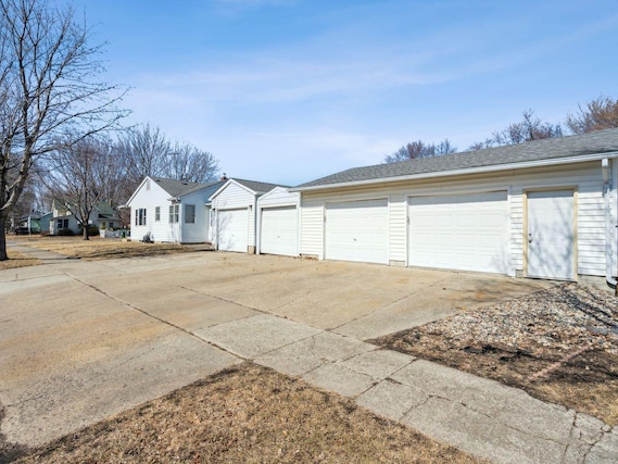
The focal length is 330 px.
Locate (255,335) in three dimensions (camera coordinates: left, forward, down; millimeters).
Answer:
(708, 4366, 1375)

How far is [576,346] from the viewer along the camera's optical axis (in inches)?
150

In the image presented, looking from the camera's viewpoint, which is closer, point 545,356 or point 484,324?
point 545,356

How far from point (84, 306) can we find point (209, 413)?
195 inches

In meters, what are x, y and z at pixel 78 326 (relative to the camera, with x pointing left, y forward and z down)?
(3.46, 4.97, 1.42)

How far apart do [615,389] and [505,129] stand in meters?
31.1

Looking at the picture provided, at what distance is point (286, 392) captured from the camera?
2.80m

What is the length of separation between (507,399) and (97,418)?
3.24 meters

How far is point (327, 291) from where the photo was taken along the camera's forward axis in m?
6.99

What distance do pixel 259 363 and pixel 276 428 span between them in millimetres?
1175

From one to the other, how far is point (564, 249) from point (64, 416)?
9.12m

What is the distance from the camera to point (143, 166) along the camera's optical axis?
38390 mm

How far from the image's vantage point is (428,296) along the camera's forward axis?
20.9 feet

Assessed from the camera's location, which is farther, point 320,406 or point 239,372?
point 239,372

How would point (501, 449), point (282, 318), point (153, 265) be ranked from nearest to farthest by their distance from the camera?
point (501, 449) < point (282, 318) < point (153, 265)

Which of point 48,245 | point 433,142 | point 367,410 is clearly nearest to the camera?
point 367,410

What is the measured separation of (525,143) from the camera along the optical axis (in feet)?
31.3

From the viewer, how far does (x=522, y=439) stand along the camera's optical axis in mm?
2141

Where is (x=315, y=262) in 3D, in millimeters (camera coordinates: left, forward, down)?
(-236, 11740, 1094)

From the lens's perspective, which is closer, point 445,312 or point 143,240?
point 445,312

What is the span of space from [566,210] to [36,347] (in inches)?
394

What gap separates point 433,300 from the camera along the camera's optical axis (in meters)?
6.03

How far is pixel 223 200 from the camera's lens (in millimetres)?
17258
